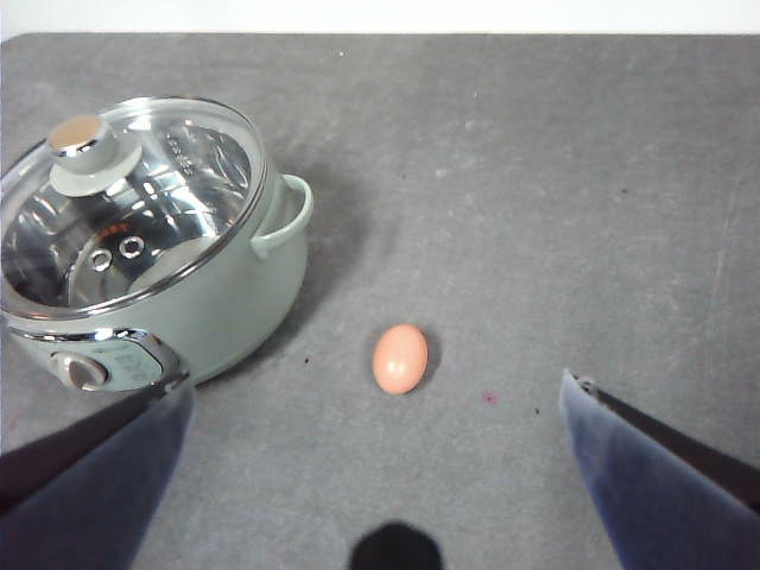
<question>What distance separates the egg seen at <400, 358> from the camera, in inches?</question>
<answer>about 16.1 inches</answer>
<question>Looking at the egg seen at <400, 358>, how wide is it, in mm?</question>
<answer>about 43 millimetres</answer>
